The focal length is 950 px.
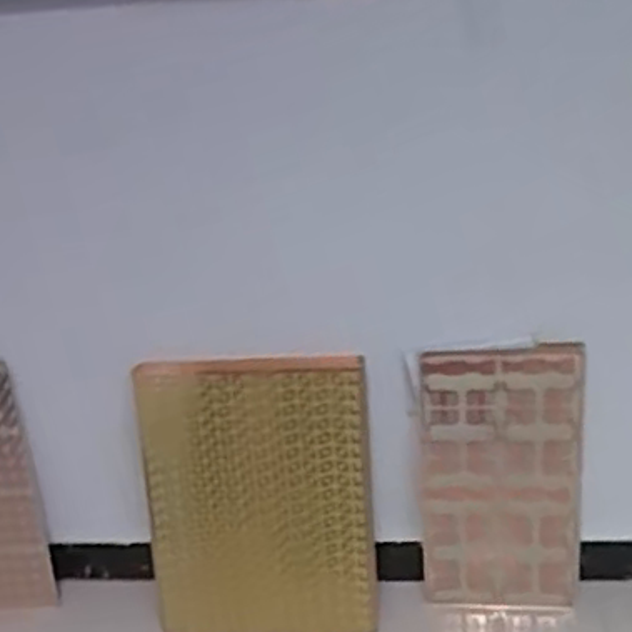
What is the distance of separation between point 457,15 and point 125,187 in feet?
2.096

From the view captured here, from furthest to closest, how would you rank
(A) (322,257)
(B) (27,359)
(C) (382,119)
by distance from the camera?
(B) (27,359) → (A) (322,257) → (C) (382,119)

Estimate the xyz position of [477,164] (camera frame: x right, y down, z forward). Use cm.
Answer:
(25.9, -23.7, 155.9)

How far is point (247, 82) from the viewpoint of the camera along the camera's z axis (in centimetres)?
154.9

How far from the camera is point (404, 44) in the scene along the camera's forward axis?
145.2cm

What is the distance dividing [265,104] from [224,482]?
645 mm

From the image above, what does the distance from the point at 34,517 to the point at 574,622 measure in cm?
102.9

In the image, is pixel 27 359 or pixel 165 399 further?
pixel 27 359

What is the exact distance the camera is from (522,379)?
1.551 m

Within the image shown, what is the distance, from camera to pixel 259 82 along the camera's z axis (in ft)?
5.085

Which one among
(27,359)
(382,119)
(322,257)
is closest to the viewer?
(382,119)

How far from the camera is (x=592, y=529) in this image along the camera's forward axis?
1637 mm

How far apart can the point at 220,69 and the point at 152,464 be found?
692mm

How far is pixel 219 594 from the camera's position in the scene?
1725 mm

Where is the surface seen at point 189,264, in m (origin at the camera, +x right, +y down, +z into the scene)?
(-0.233, -0.090, 1.799)

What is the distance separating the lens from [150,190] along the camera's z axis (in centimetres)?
171.3

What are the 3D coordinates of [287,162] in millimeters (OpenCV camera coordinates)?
(-46, -251, 1653)

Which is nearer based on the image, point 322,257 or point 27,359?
point 322,257

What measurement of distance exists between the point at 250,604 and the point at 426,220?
76.0cm

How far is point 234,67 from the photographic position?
152.0cm

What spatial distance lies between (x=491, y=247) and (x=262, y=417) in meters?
0.482

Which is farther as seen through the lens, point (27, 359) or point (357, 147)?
point (27, 359)

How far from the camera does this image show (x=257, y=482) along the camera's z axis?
65.79 inches
